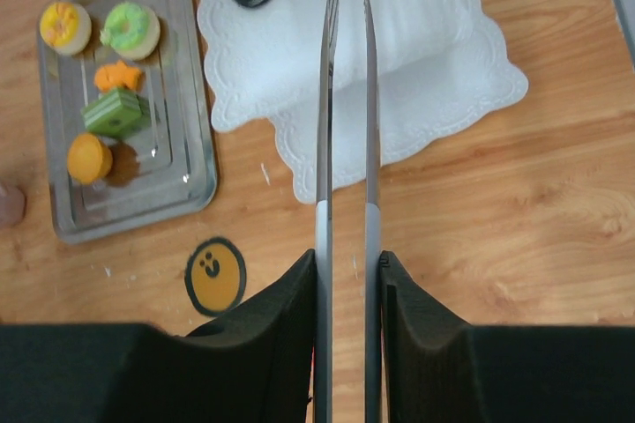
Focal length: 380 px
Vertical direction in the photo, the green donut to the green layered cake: down.
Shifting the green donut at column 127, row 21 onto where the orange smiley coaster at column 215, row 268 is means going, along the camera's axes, 12.2 cm right, 30.0 cm down and 2.8 cm back.
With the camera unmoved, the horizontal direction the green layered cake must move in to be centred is right.
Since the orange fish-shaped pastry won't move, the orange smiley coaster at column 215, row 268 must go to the left in the image to meet it.
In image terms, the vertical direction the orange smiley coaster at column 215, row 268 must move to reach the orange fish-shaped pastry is up.
